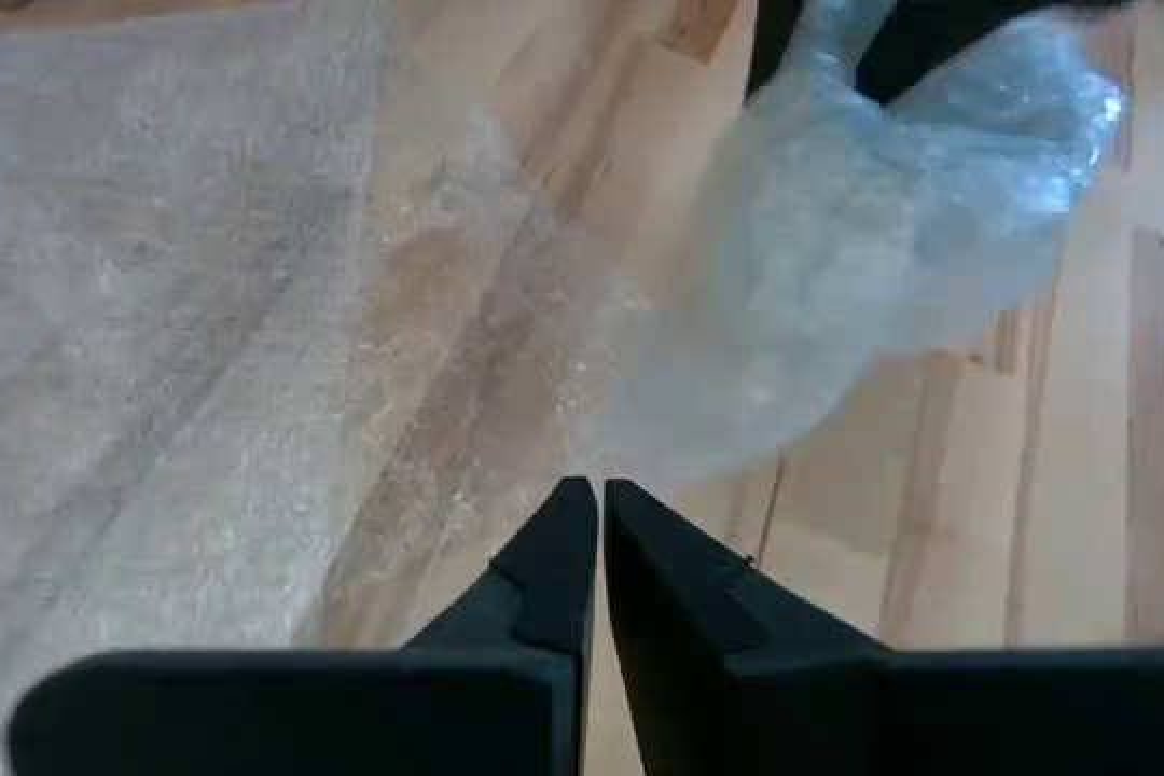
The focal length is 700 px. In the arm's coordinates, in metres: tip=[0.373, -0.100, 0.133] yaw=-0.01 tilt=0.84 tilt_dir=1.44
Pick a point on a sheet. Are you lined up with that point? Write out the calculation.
Sheet: pixel (128, 283)
Spot straight below the gripper: (515, 645)
Gap right in the picture ≈ -0.151 m
Gap up in the picture ≈ 0.125 m
Picture right, in the arm's axes = (cos(yaw), sin(yaw)) = (cos(-0.01), sin(-0.01)) = (1.000, -0.010)
Picture up, in the arm's axes = (-sin(yaw), cos(yaw)) = (0.010, 1.000)
Move = gap right × picture right + gap up × picture up = -0.151 × (1.000, -0.010) + 0.125 × (0.010, 1.000) = (-0.150, 0.127) m
Target = tip + move = (0.373, -0.100) + (-0.150, 0.127) = (0.223, 0.027) m
Distance to move = √((-0.150)² + 0.127²) = 0.197 m
Lined up (within 0.02 m)? 0.197 ≥ 0.02, so no
